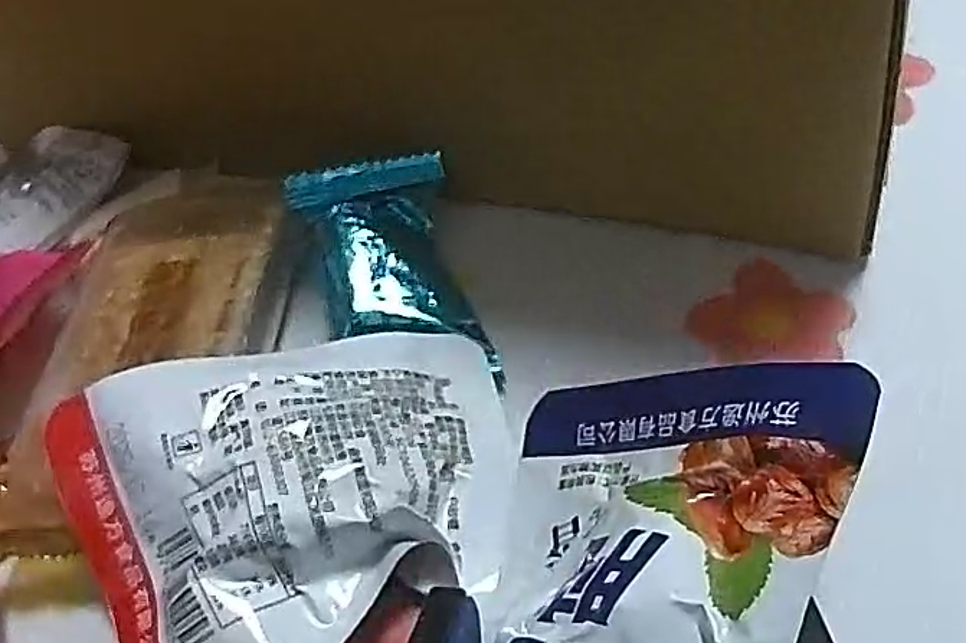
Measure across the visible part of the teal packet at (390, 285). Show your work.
True size ≈ 2.8 cm
Edges: (326, 306), (448, 268)
Size in the image = √((448 - 326)² + (306 - 268)²) = 128 px
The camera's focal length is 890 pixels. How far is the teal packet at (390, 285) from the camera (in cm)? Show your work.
Depth = focal length × true size / size in the image = 890 × 2.8 / 128 = 19.5 cm
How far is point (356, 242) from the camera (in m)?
0.19
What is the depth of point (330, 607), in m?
0.14
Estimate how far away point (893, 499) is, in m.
0.16
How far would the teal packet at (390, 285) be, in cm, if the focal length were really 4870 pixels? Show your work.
Depth = focal length × true size / size in the image = 4870 × 2.8 / 128 = 106.5 cm
